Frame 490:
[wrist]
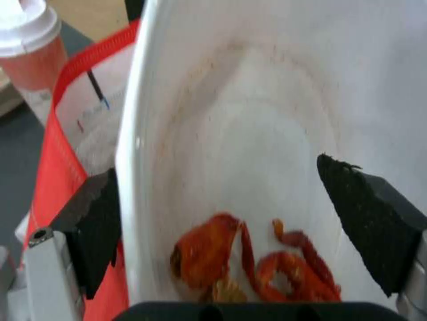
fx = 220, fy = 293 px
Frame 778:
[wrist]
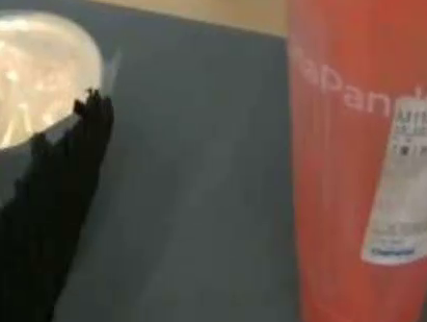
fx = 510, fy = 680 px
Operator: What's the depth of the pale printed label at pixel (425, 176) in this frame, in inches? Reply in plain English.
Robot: The depth is 6.3 in.
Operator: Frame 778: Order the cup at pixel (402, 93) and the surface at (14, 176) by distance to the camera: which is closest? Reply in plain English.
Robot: The closer one is the surface at (14, 176).
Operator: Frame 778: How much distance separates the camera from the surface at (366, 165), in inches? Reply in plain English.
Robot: 6.3 in from the camera.
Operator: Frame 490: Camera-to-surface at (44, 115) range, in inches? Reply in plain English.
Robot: That's 12.4 in.
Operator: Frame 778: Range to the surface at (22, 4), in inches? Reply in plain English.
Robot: Maybe 18.9 in.
